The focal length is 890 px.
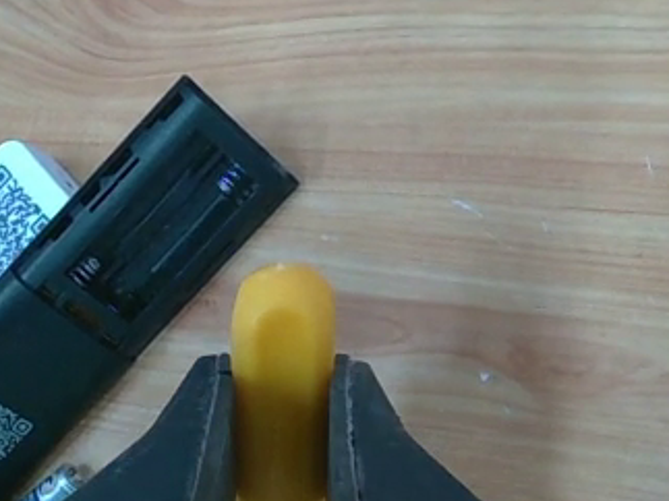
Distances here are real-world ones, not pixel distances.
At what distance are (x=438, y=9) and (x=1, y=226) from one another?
12.2 cm

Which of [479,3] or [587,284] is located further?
[479,3]

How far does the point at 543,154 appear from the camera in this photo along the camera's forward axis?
21.0 cm

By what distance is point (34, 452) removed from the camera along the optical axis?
0.217 meters

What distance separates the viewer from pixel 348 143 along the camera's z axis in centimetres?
22.3

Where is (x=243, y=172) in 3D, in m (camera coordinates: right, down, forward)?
(-0.022, -0.018, 0.212)

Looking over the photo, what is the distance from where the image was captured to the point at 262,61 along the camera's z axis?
234 mm

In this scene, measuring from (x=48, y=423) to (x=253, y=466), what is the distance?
102 millimetres

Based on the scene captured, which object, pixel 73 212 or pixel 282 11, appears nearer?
pixel 73 212

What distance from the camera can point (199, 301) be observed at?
0.224 m

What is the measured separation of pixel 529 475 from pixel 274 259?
0.257 ft

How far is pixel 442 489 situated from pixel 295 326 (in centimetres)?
4.1

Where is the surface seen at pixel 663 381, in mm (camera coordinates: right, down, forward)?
(70, 28, 192)

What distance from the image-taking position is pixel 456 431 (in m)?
0.201

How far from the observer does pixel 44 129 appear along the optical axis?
24.8 centimetres

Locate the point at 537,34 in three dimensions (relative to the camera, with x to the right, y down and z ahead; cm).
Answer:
(4.8, -5.1, 21.7)

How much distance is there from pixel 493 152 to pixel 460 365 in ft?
0.167

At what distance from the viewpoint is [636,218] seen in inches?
7.93

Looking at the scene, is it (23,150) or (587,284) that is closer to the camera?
(587,284)

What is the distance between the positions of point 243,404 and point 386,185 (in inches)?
3.95

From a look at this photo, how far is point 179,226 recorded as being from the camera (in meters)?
0.212
